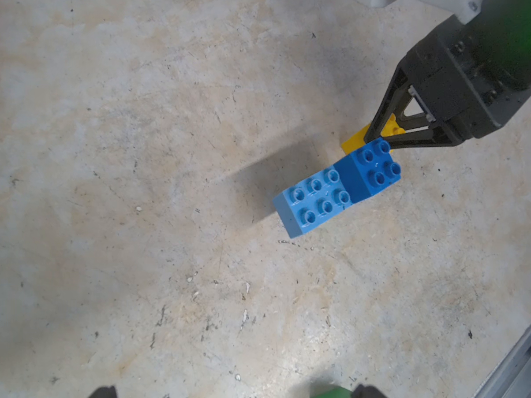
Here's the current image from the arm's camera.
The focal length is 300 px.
Seen from the wrist camera, the dark blue brick seen at x=369, y=171 is offset from the fingertips by 9.8 centimeters right.
The gap between the jaw tips and the long light blue brick seen at x=312, y=203 is about 13.9 centimeters.
Along the gripper's pointing direction, the dark blue brick seen at x=369, y=171 lies ahead of the fingertips by 13.3 centimeters.
For the arm to point straight at the dark blue brick seen at x=369, y=171, its up/down shift in the gripper's own frame is 2.7 centimeters up.
